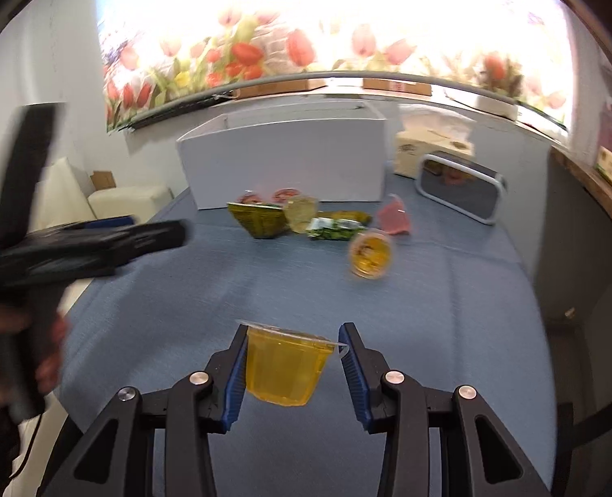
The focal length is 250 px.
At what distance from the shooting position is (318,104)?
0.435 m

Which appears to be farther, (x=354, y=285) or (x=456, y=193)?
(x=456, y=193)

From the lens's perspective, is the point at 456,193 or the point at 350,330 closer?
the point at 350,330

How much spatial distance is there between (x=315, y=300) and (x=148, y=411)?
0.582 ft

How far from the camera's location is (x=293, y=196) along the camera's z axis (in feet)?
1.050

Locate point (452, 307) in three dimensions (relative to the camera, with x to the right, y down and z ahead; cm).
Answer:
(13.7, 5.2, 19.9)

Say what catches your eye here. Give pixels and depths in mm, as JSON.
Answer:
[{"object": "yellow jelly cup", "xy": [285, 365], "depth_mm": 93}, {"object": "blue tablecloth", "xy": [441, 310], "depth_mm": 199}]

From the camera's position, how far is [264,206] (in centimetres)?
26.5

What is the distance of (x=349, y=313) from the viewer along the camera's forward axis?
0.208m

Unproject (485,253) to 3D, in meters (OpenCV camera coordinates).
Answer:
(0.219, 0.002, 0.249)

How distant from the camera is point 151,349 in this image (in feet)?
0.619

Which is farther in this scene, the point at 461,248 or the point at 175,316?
the point at 461,248

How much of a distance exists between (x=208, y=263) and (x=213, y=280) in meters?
0.032

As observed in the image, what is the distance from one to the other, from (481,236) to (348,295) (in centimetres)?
20.9

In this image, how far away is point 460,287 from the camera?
0.216 meters

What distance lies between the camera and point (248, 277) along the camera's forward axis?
25.1cm

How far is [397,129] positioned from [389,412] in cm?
59.7

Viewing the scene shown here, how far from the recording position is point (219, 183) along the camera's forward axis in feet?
1.127
